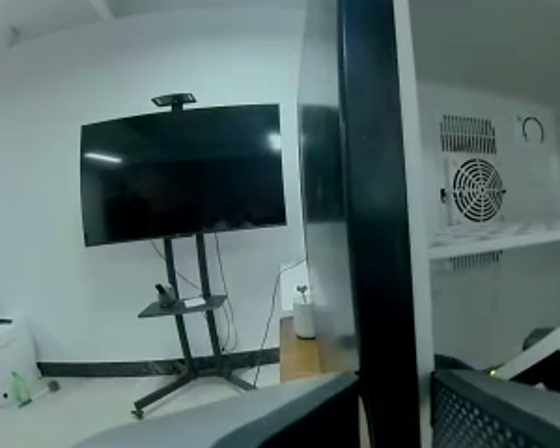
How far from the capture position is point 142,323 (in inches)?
84.34

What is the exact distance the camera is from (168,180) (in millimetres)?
1693

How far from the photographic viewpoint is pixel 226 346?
6.749 feet

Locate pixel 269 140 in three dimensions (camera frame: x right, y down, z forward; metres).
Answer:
(-0.072, -0.472, 1.652)

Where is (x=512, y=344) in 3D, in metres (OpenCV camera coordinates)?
(0.316, 0.180, 0.289)

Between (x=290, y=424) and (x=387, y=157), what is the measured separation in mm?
87

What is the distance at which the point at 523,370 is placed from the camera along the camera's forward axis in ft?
0.266

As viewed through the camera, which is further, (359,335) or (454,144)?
(454,144)

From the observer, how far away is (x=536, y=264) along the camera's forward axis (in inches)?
11.35

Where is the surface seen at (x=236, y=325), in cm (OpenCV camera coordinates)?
(-33.6, 71.4, 205.2)

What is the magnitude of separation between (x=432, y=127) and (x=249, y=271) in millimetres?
1844

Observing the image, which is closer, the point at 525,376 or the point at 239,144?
the point at 525,376

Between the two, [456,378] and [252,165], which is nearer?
[456,378]

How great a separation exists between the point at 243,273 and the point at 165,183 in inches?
30.50

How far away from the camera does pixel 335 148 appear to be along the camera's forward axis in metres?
0.104

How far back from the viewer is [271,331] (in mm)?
2041

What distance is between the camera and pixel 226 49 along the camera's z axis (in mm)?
2116

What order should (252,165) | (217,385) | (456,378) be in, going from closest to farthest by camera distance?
1. (456,378)
2. (252,165)
3. (217,385)

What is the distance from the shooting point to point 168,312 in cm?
161.2

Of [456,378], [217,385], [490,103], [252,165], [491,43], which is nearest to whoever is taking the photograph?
[456,378]

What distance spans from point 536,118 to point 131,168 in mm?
1894

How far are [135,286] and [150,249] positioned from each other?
30.3 centimetres

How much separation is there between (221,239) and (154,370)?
118.1cm
